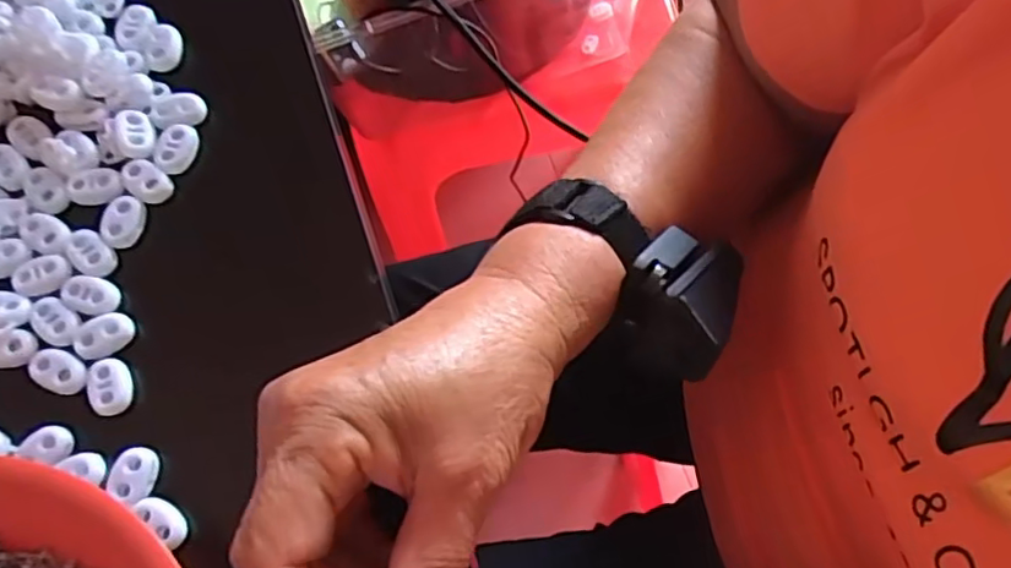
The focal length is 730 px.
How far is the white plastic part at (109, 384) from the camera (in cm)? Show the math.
Endpoints: (109, 358), (109, 416)
Actual size ≈ 2.2 cm
Size in pixels = 416 − 358 = 58 px
Distance from the camera = focal length × actual size / size in pixels = 730 × 2.2 / 58 = 27.7 cm
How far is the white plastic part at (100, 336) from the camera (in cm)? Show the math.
Endpoints: (73, 347), (135, 326)
Actual size ≈ 2.6 cm
Size in pixels = √((135 − 73)² + (347 − 326)²) = 65 px
Distance from the camera = focal length × actual size / size in pixels = 730 × 2.6 / 65 = 29.2 cm
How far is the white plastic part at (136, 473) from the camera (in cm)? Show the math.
Endpoints: (149, 448), (121, 501)
Actual size ≈ 2.2 cm
Size in pixels = √((149 − 121)² + (501 − 448)²) = 60 px
Distance from the camera = focal length × actual size / size in pixels = 730 × 2.2 / 60 = 26.8 cm
